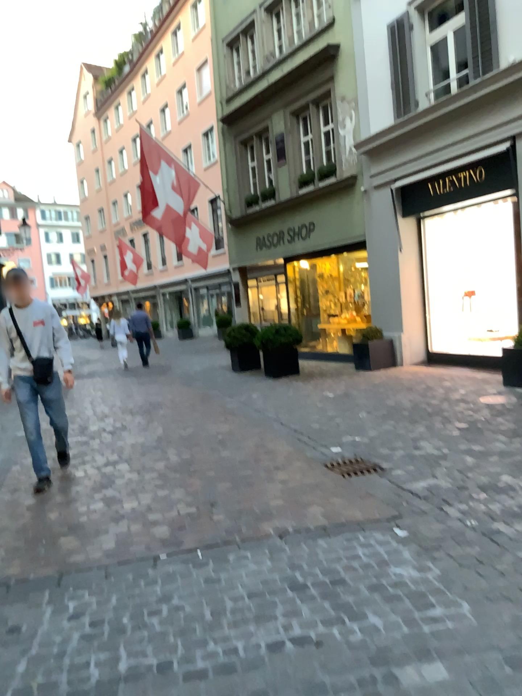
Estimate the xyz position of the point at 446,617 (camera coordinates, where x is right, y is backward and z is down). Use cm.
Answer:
(74, -231, 110)

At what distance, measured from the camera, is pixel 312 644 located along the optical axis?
85.3 inches

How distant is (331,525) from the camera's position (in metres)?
3.34

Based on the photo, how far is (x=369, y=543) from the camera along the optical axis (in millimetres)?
3039

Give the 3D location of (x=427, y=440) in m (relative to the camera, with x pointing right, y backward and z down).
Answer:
(1.40, -4.89, 0.84)

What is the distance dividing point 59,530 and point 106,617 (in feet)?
4.06

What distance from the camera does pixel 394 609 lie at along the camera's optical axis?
238cm

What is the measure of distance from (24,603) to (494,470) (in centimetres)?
305

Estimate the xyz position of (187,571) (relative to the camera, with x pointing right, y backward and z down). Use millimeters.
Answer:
(-355, -2867, 1134)

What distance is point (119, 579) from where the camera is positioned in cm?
286

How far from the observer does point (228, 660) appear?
2105mm

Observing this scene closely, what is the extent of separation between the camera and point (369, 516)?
342 cm

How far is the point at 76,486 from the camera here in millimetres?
4453

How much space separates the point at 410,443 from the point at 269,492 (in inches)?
59.5

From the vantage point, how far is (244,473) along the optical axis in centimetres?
439
